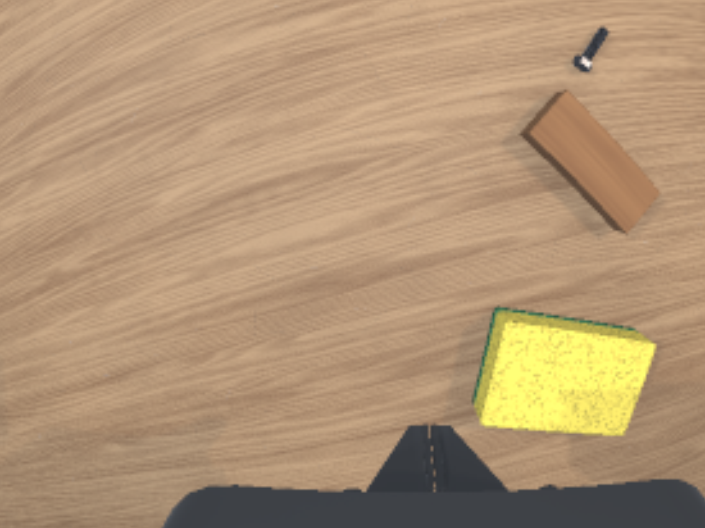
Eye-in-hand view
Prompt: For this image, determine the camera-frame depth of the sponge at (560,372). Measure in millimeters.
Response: 230mm

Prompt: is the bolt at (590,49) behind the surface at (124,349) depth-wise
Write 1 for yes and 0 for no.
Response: 0

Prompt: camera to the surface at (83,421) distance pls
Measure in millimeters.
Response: 284mm

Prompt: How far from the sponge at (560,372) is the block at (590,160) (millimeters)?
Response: 112mm

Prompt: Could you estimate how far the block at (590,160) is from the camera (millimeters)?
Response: 216mm

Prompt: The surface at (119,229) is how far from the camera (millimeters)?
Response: 253mm

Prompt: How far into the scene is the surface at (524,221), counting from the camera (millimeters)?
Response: 242mm

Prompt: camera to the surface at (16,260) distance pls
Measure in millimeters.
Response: 260mm

